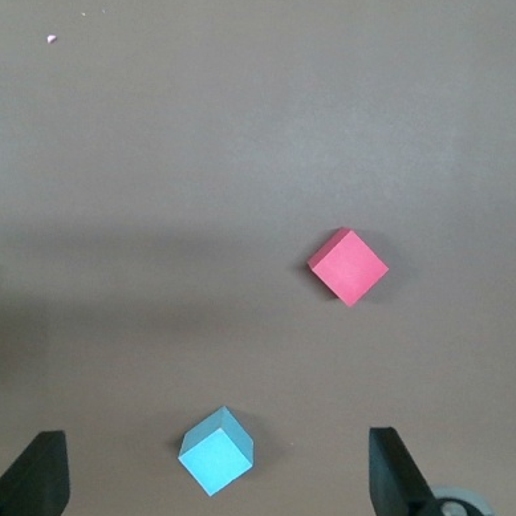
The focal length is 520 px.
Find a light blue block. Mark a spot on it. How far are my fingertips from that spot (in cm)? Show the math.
Where the fingertips would meet: pixel (219, 435), depth ≈ 16.4 cm
Light blue block: pixel (216, 452), depth ≈ 56.6 cm
Ahead = object depth - fingertip depth = 56.6 - 16.4 = 40.2 cm
Right of the fingertips ≈ -3.0 cm
Down from the fingertips ≈ 16.6 cm
Distance = √(ahead² + right² + down²) = √(40.2² + (-3.0)² + 16.6²) = 43.6 cm
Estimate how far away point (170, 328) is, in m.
0.612
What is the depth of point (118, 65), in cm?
58.1
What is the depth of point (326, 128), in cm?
58.8
